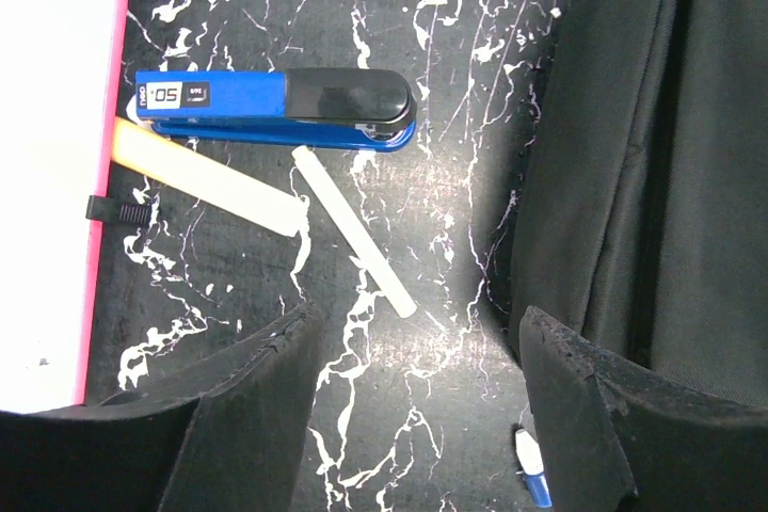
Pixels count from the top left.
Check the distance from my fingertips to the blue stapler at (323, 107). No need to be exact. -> 5 inches.
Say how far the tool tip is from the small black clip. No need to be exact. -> 8 inches.
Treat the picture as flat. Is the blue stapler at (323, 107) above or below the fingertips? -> Above.
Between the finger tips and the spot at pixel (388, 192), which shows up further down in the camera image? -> The finger tips.
